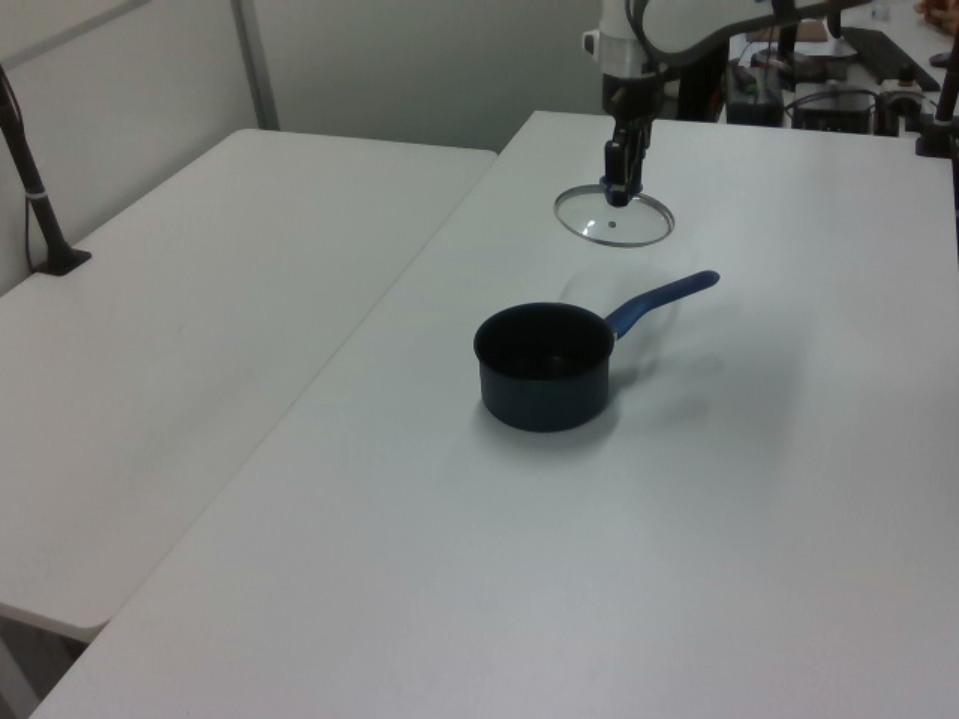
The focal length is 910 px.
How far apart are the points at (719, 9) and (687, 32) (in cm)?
3.9
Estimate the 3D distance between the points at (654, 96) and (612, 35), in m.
0.096
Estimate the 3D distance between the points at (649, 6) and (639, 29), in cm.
3.1
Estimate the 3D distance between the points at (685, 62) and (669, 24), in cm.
5.1
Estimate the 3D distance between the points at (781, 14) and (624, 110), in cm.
25.8
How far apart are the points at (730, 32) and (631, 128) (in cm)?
22.5
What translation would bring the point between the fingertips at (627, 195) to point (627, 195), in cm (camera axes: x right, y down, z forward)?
-0.6, 0.7, -3.9
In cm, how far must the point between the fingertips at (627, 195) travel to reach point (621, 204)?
4.1
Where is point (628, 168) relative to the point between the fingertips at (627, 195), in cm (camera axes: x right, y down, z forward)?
-0.8, -2.4, -6.4
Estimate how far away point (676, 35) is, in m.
0.964
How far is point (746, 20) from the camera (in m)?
0.937
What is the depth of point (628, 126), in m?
1.157
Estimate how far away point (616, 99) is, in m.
1.143
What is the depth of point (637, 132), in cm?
117.9
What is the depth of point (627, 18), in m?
1.075
